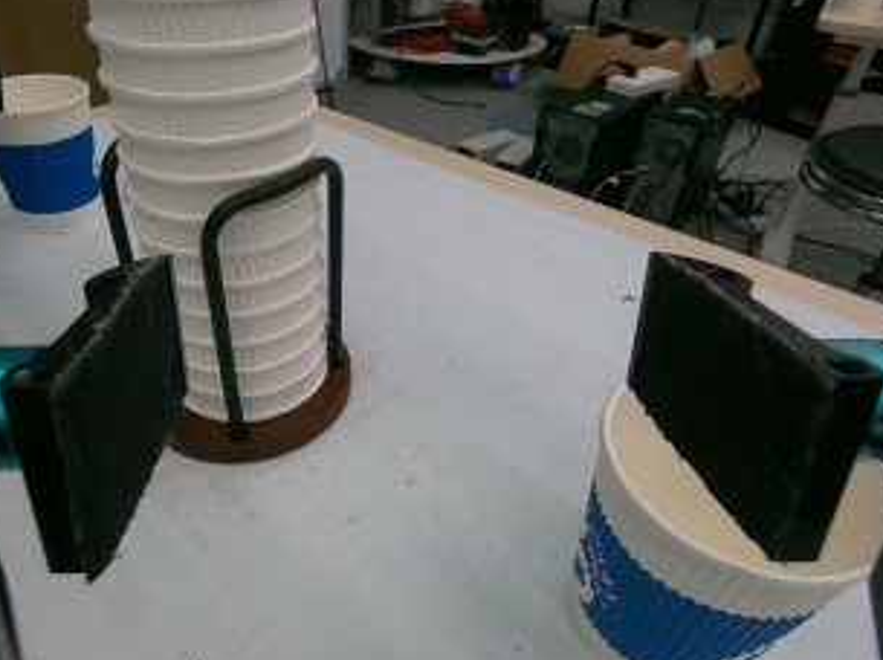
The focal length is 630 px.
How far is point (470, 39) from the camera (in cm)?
288.9
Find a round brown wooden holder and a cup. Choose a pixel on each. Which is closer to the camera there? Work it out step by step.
Round brown wooden holder: pixel (204, 441), depth ≈ 28.1 cm
Cup: pixel (36, 137), depth ≈ 40.9 cm
Depths: 28.1 < 40.9
Answer: round brown wooden holder
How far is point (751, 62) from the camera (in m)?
2.43
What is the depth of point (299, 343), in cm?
28.0
